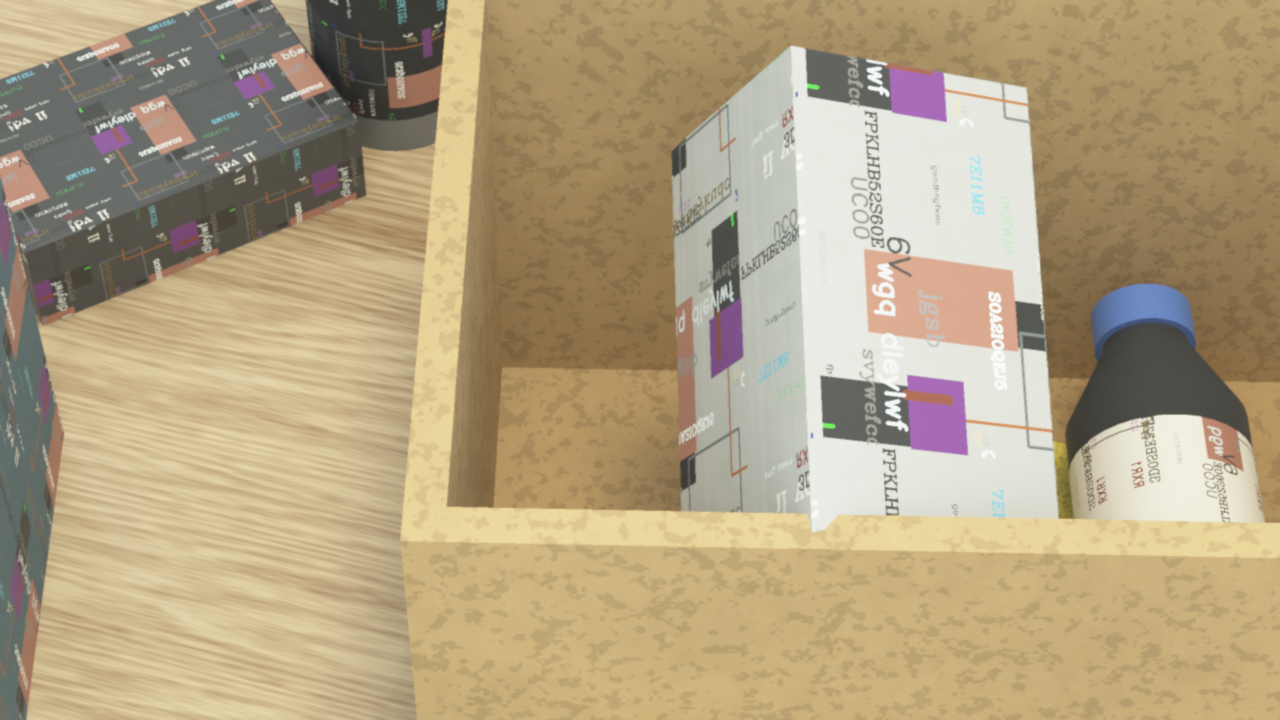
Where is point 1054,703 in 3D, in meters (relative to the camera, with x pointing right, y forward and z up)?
(0.102, 0.643, -0.084)

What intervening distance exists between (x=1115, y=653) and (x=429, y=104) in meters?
0.36

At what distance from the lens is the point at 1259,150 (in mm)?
764

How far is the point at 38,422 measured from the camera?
786 millimetres

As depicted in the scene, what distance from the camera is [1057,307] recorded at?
819 mm

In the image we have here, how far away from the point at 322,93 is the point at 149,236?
7.6 centimetres

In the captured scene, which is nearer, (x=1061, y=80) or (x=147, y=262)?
(x=1061, y=80)

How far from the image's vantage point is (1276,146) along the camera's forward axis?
0.76m

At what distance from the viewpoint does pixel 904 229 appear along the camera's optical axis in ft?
2.08

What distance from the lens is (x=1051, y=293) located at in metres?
0.81

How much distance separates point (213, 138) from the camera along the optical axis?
2.825ft

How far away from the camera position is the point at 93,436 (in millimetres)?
828

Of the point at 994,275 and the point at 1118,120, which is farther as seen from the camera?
the point at 1118,120

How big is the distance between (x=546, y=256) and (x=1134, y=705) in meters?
0.25

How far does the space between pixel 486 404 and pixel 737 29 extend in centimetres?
13.0

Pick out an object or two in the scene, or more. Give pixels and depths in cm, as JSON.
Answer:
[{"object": "box", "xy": [861, 298], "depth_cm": 62.2}]

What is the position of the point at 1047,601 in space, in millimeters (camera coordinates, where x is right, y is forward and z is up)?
(95, 610, -56)

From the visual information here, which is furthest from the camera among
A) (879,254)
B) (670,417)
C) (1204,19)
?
(670,417)
